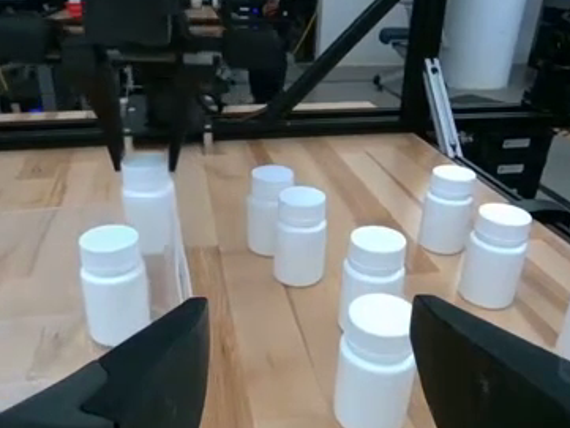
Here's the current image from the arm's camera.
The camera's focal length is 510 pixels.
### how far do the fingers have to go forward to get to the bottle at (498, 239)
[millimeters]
235 mm.

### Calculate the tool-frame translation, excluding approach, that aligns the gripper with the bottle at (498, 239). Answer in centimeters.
The gripper should go 14.8 cm right and 7.1 cm down.

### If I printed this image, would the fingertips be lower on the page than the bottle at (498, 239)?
Yes.

